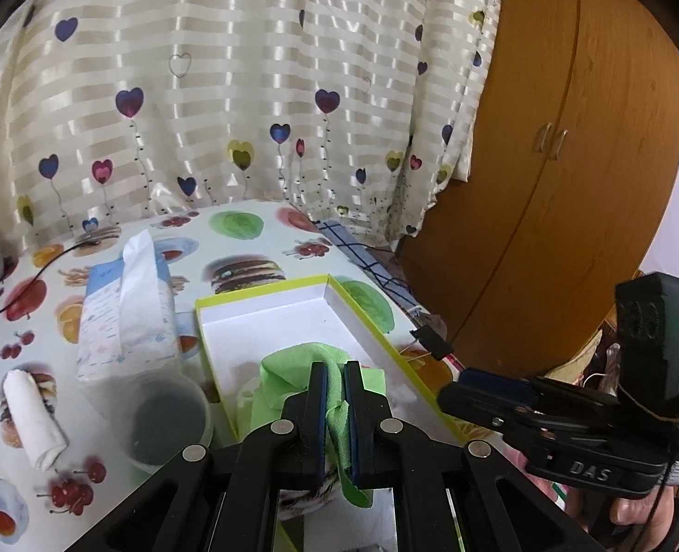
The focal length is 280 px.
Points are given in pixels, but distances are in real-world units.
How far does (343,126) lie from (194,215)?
44.7 centimetres

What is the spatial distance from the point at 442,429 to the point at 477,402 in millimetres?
97

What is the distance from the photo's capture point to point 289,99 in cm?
51.9

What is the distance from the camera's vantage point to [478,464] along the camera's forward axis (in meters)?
0.055

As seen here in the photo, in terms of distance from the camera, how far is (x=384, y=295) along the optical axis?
366 mm

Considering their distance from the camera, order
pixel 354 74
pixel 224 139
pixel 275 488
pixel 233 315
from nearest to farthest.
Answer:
pixel 275 488, pixel 233 315, pixel 224 139, pixel 354 74

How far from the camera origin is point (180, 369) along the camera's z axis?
16.2 cm

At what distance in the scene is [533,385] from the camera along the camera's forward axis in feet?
0.495

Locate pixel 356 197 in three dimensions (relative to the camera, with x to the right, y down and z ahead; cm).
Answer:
(5.0, -23.3, 82.5)

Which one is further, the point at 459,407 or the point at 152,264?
the point at 152,264

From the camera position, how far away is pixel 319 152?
2.266 ft

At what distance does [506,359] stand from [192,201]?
1045 millimetres

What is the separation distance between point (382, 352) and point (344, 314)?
2.51 inches

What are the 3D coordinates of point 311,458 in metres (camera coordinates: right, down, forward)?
(-0.008, 0.049, 0.065)

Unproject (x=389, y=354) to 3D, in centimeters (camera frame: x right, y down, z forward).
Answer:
(4.6, 7.1, 25.0)

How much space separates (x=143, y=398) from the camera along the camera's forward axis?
13.2cm

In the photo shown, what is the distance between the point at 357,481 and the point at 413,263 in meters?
1.070

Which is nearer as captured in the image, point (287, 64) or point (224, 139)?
point (287, 64)

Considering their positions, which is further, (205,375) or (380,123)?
(380,123)

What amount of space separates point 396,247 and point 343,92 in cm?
66.6

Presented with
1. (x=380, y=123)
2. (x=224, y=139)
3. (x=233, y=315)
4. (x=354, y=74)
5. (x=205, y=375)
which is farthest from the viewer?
(x=380, y=123)

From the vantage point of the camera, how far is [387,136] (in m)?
0.759

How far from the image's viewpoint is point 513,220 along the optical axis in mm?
746
